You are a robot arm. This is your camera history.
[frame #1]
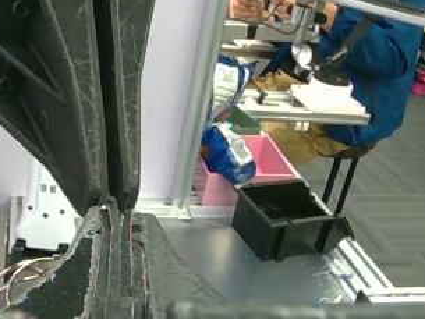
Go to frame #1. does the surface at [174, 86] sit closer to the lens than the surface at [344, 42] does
yes

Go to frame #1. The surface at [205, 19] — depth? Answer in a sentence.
Its depth is about 0.840 m.

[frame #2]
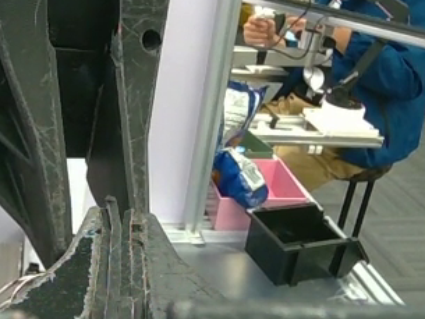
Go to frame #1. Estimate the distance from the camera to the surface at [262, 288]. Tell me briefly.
Around 0.828 m.

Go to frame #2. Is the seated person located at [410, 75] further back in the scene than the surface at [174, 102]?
yes

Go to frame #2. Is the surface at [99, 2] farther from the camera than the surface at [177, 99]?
no

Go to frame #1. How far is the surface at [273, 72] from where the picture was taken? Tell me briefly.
Somewhere near 1.622 m.

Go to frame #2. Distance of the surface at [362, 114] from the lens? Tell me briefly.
About 1.529 m.

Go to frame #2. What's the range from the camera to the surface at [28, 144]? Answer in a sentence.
The surface at [28, 144] sits about 0.176 m away.

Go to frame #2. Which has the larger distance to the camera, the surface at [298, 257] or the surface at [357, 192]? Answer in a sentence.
The surface at [357, 192] lies farther out.

